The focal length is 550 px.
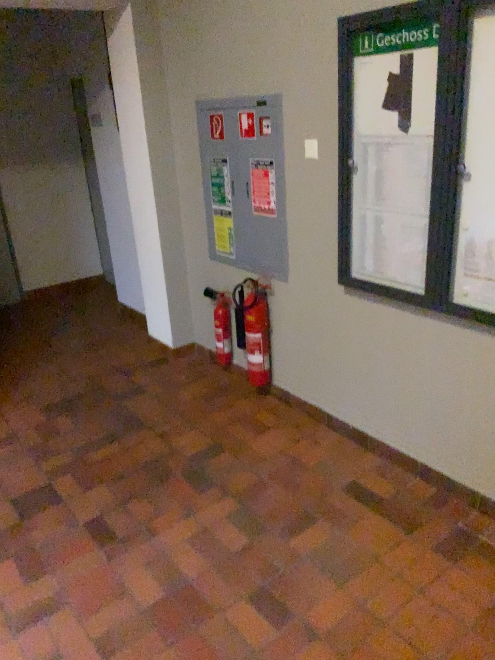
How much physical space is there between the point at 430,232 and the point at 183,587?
5.54 feet

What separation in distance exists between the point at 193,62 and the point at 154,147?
2.08 feet

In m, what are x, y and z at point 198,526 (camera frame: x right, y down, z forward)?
(-0.21, 0.89, 2.43)

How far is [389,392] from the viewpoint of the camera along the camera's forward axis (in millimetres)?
2641

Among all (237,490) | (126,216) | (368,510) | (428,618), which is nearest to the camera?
(428,618)

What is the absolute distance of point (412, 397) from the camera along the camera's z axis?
8.30 ft

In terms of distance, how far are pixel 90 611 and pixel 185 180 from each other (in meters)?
2.58

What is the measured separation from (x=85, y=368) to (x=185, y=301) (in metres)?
0.89

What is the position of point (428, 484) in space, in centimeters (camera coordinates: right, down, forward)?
(84, 75, 255)

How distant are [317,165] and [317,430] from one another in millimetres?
1413

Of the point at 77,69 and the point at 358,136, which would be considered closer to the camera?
the point at 358,136

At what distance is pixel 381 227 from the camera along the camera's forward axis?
7.89 feet

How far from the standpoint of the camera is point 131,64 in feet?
11.2

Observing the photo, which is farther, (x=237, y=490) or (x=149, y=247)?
(x=149, y=247)

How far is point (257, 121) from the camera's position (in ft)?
9.41

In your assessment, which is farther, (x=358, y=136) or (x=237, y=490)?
(x=237, y=490)

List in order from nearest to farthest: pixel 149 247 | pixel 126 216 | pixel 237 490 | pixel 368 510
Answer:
pixel 368 510 → pixel 237 490 → pixel 149 247 → pixel 126 216

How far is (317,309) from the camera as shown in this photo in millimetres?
2912

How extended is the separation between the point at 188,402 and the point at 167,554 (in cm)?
125

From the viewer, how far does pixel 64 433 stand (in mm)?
3209

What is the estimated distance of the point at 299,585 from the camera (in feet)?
6.84

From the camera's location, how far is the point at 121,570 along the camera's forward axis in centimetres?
222

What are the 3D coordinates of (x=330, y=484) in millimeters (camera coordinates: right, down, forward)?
(397, 769, 2619)
